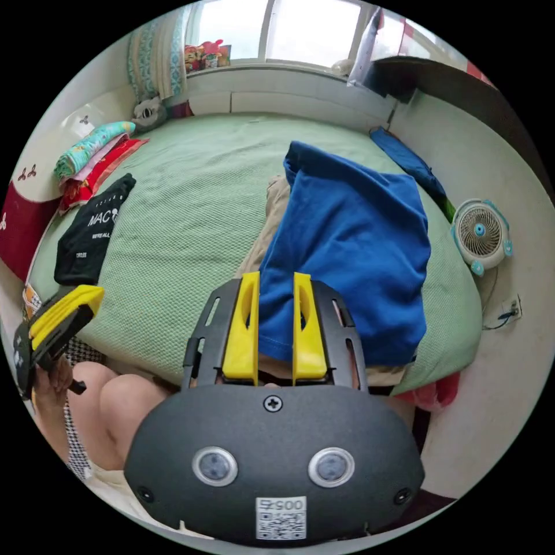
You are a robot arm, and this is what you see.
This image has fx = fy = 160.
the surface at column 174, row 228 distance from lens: 14 inches.
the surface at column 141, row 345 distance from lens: 9 inches.
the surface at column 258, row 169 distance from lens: 18 inches.
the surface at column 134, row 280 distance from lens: 11 inches.
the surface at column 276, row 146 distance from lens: 22 inches.
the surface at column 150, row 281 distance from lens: 11 inches.
